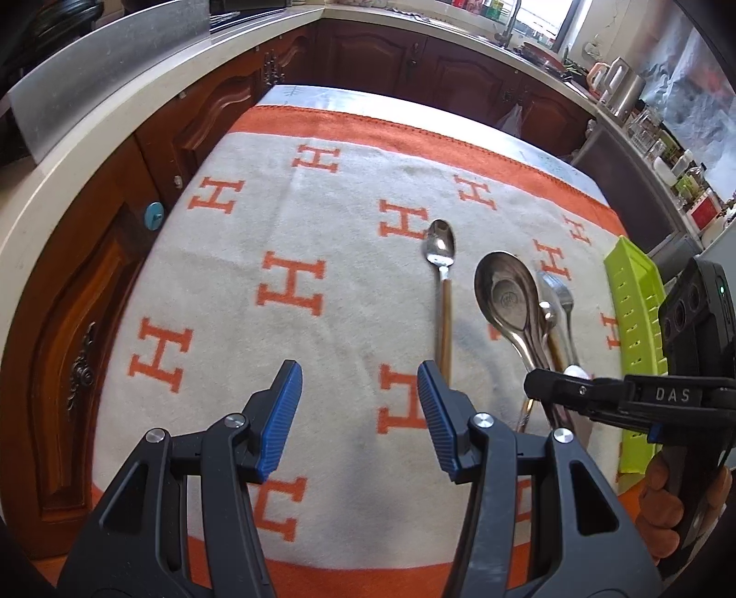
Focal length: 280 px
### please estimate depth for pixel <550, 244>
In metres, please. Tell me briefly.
Pixel <550, 244> is at a depth of 0.266 metres.

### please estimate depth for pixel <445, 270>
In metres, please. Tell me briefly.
Pixel <445, 270> is at a depth of 0.220 metres.

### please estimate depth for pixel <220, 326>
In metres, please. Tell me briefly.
Pixel <220, 326> is at a depth of 0.170 metres.

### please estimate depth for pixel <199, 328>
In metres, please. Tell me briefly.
Pixel <199, 328> is at a depth of 0.166 metres.

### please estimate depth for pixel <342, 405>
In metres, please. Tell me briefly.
Pixel <342, 405> is at a depth of 0.160 metres.

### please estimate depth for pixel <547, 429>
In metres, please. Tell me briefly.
Pixel <547, 429> is at a depth of 0.166 metres.

